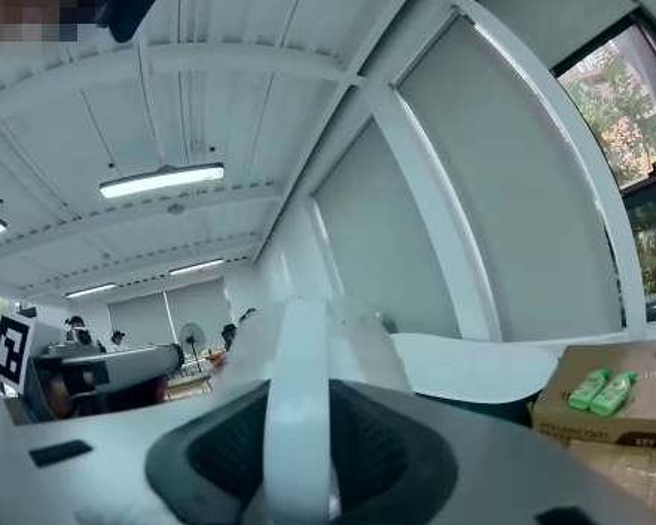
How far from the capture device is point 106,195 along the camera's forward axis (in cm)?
141.1

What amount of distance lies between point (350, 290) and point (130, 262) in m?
4.054

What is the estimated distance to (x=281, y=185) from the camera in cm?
310.0

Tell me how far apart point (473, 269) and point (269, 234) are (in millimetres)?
3773

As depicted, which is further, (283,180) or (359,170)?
(283,180)

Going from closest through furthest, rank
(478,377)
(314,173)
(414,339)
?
(478,377)
(414,339)
(314,173)

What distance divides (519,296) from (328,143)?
2148 millimetres

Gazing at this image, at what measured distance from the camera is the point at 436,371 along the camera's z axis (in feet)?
4.676

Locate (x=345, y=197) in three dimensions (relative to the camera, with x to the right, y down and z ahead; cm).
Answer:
(20.2, -72.4, 243.9)

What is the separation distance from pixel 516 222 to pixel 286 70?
1797mm

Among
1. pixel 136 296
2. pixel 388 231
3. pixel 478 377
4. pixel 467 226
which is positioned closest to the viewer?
pixel 478 377

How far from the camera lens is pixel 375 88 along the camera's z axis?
1548mm

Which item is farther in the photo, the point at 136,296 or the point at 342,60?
the point at 136,296

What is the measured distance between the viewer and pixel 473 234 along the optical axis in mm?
1362

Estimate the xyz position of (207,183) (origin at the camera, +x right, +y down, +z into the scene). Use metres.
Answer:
(-1.461, -0.976, 2.445)

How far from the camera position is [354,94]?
170.9cm

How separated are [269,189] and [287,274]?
1.631 m

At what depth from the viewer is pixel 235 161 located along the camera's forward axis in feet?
7.507

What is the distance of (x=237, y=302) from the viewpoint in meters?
4.740

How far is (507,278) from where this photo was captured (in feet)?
3.967

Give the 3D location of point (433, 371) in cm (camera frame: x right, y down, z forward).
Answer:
(75.8, 76.4, 144.0)

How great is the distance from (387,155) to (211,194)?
2173mm

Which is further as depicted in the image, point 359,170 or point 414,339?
point 359,170
